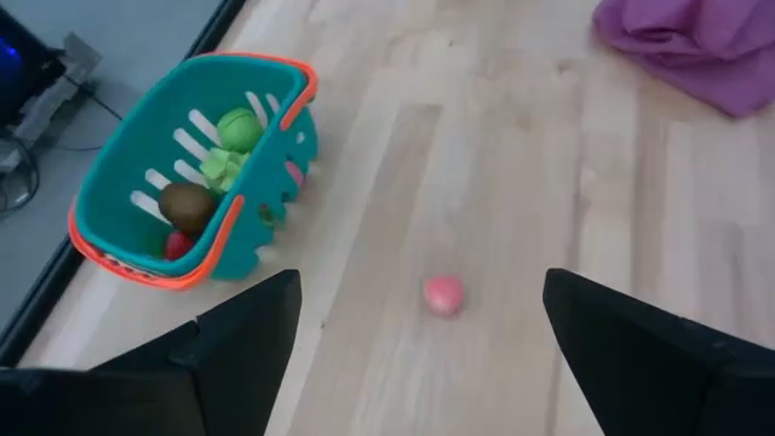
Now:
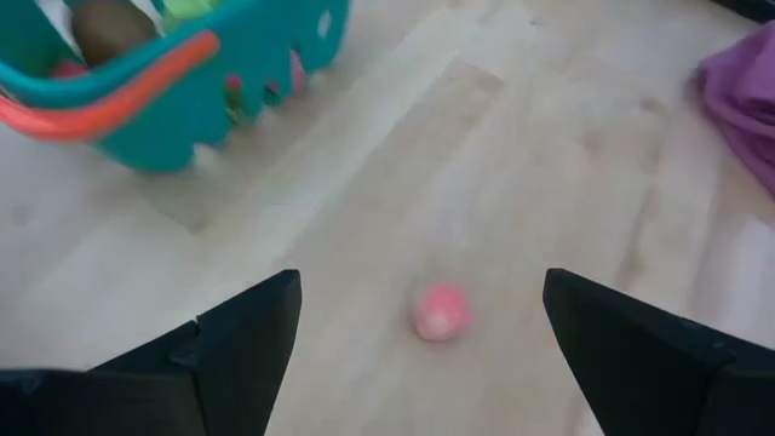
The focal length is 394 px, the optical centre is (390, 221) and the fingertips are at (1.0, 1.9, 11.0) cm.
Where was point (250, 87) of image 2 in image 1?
[272, 202]
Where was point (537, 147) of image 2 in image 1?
[482, 144]
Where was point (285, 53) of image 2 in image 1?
[284, 170]
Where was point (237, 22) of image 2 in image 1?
[250, 178]
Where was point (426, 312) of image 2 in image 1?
[431, 298]
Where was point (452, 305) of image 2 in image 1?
[450, 288]
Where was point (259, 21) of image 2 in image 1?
[261, 168]
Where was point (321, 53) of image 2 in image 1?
[307, 153]
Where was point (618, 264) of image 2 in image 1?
[568, 208]
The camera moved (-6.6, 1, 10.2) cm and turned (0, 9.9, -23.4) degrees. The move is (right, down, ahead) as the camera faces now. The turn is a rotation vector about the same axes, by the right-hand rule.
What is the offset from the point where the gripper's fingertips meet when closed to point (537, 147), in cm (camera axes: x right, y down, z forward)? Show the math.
Same point in image 1: (482, 144)
Lens distortion: small
Without the rotation = (482, 144) rotated by (0, -9.9, 23.4) degrees = (436, 174)
Disparity in x = 436 - 537 = -101 px
Pixels from centre = 436 - 390 = 46 px
Depth = (focal length * move right - pixels from centre * move ahead) / disparity = (394 * (-6.6) - 46 * 10.2) / (-101) = (-2600.4 - 469.2) / (-101) = -3069.6 / (-101) = 30.4 cm
Right of the camera = (x - centre x) * depth / focal length = (537 - 390) * 30.4 / 394 = 11.3 cm
Down from the camera = (y - centre y) * depth / focal length = (147 - 221) * 30.4 / 394 = -5.7 cm
Offset = (right, down, depth) - fingertips = (11.3, -5.7, 30.4) - (1.0, 1.9, 11.0) = (10.3, -7.6, 19.4) cm
If I closed now, would that point be between the fingertips? no
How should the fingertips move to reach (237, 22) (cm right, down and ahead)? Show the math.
Same point in image 1: (250, 178)
Lens distortion: small
Without the rotation = (250, 178) rotated by (0, -9.9, 23.4) degrees = (201, 104)
Disparity in y = 104 - 22 = 82 px
Pixels from centre = 104 - 221 = -117 px
Depth = (focal length * move down - pixels from centre * move ahead) / disparity = (394 * 1 - (-117) * 10.2) / 82 = (394 - (-1193.4)) / 82 = 1587.4 / 82 = 19.4 cm
Right of the camera: about -7.6 cm
Down from the camera: about -10.0 cm
Offset = (right, down, depth) - fingertips = (-7.6, -10.0, 19.4) - (1.0, 1.9, 11.0) = (-8.6, -11.9, 8.4) cm
If I closed now, would that point be between the fingertips? no
